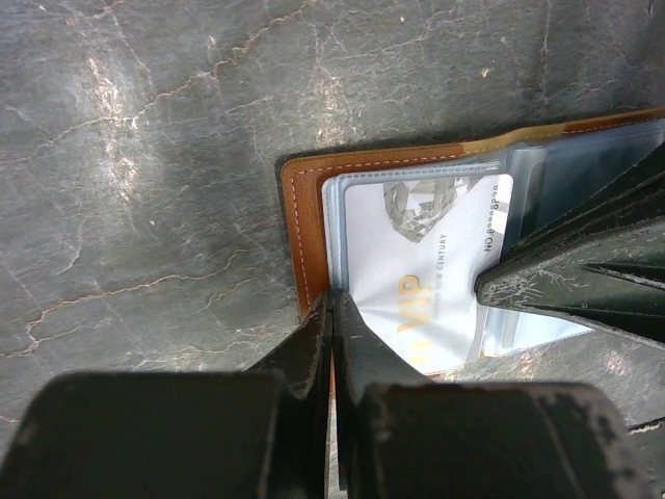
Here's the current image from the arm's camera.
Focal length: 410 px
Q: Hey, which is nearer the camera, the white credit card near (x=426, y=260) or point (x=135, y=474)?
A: Point (x=135, y=474)
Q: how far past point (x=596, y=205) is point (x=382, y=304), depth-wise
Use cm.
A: 2.4 centimeters
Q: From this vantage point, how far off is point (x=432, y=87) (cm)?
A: 13.0 centimeters
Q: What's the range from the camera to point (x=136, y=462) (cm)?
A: 3.0 centimeters
